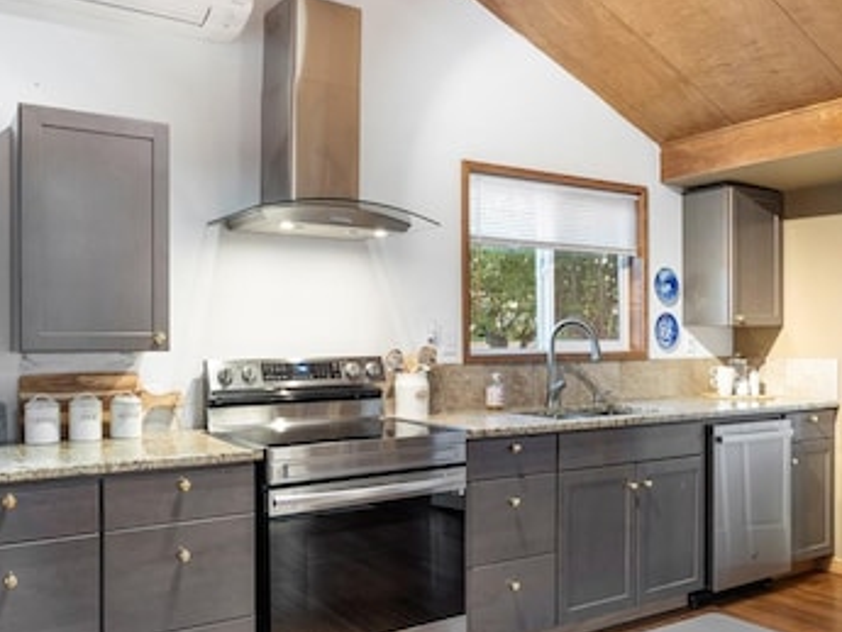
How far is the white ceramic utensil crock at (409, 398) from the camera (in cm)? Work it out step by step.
Edges: (411, 371), (411, 420)
Actual size ≈ 20.9 cm
Apparent size = 420 - 371 = 49 px
Focal length ≈ 800 px
Distance from the camera = focal length * actual size / apparent size = 800 * 20.9 / 49 = 341.2 cm
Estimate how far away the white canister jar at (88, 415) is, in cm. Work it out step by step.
Edges: (85, 393), (85, 442)
Actual size ≈ 16.5 cm
Apparent size = 442 - 393 = 49 px
Distance from the camera = focal length * actual size / apparent size = 800 * 16.5 / 49 = 269.4 cm
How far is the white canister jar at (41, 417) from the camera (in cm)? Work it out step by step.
Edges: (41, 395), (41, 446)
Actual size ≈ 16.9 cm
Apparent size = 446 - 395 = 51 px
Distance from the camera = focal length * actual size / apparent size = 800 * 16.9 / 51 = 265.1 cm
